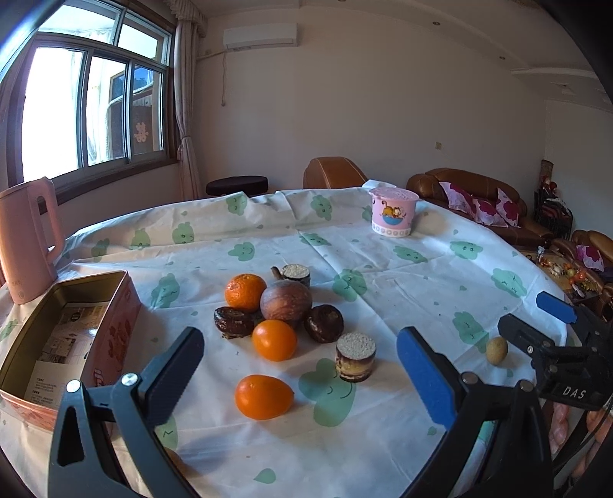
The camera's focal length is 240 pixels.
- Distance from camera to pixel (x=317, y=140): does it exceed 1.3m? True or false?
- true
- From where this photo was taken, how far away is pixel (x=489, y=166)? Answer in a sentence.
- The camera sees pixel (x=489, y=166) at a depth of 2.27m.
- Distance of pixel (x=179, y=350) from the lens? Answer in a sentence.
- The photo places pixel (x=179, y=350) at a depth of 0.08m.
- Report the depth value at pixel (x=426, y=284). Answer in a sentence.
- The distance from the camera to pixel (x=426, y=284) is 0.29m.
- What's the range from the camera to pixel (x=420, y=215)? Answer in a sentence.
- Along the camera's viewing axis, pixel (x=420, y=215) is 0.46m out.
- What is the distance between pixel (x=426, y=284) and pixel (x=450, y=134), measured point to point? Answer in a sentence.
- The straight-line distance between pixel (x=426, y=284) and pixel (x=450, y=134) is 2.97m.
